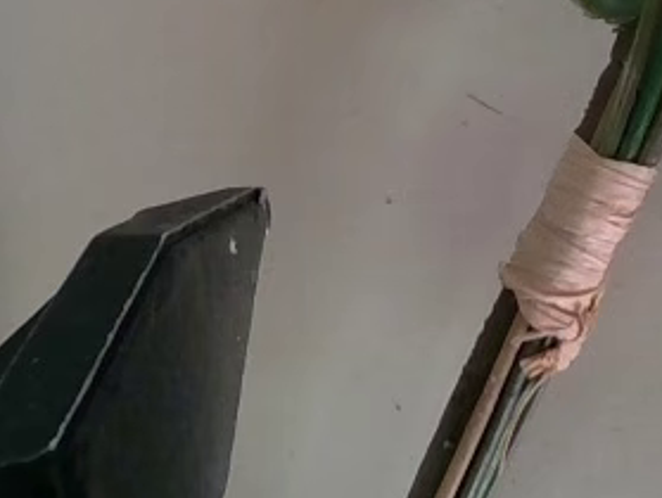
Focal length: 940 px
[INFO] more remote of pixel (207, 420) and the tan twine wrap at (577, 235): The tan twine wrap at (577, 235)
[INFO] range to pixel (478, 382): 133 millimetres
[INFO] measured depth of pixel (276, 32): 157 millimetres
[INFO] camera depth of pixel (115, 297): 73 millimetres
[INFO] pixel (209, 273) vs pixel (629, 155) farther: Pixel (629, 155)
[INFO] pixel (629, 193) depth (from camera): 119 millimetres
